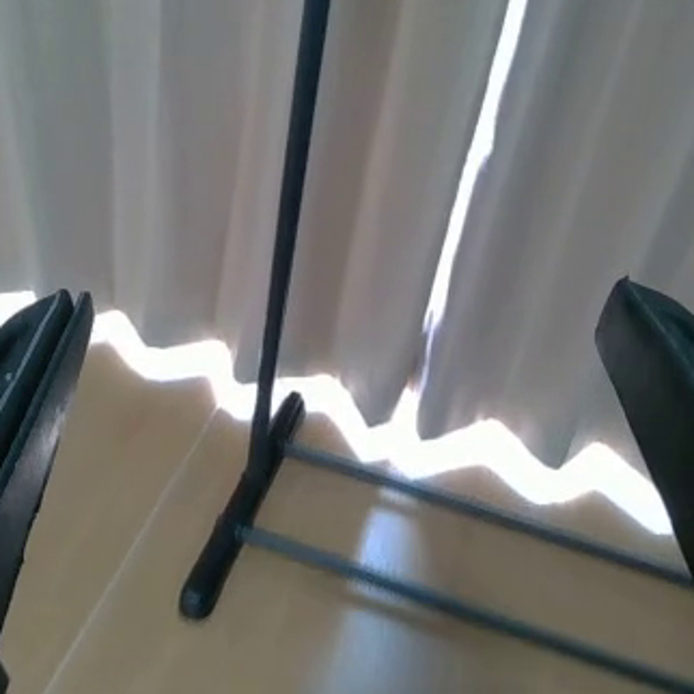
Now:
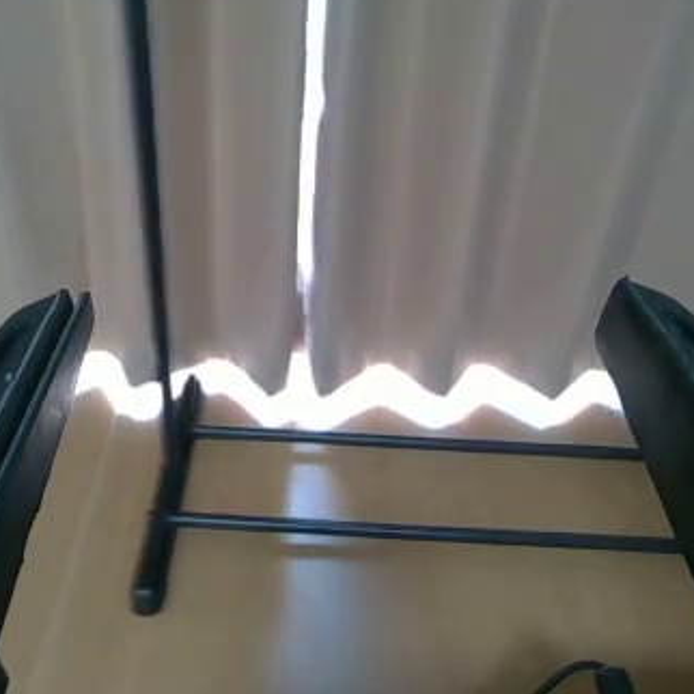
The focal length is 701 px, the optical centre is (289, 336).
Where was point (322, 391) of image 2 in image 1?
[425, 434]
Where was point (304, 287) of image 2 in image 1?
[431, 327]
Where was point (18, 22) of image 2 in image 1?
[204, 10]
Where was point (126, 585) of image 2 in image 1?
[179, 584]
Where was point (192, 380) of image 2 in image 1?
[295, 394]
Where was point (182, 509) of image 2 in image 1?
[253, 523]
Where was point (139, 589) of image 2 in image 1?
[190, 592]
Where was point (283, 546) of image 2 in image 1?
[345, 591]
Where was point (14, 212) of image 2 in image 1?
[162, 192]
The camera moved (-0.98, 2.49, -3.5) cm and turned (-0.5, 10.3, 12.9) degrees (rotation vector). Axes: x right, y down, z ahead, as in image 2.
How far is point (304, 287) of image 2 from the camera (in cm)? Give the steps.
Match in image 1: (431, 327)
Lens distortion: small
With the camera's turn undone = (431, 327) rotated by (0.5, -10.3, -12.9) degrees = (298, 304)
Disparity in y = 304 - 287 = 17 px
Pixels from centre = 304 - 336 = -32 px
Depth = (focal length * move down - pixels from centre * move ahead) / disparity = (701 * 2.49 - (-32) * (-3.5)) / 17 = (1745.49 - 112) / 17 = 1633.49 / 17 = 96.1 cm
